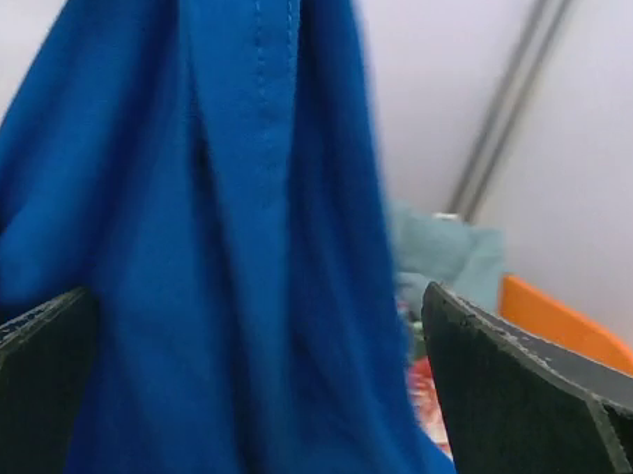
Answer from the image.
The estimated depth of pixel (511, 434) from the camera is 4.0in.
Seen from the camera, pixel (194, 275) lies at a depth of 5.0in.
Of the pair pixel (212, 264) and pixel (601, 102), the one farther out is pixel (601, 102).
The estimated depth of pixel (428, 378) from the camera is 18.8in.
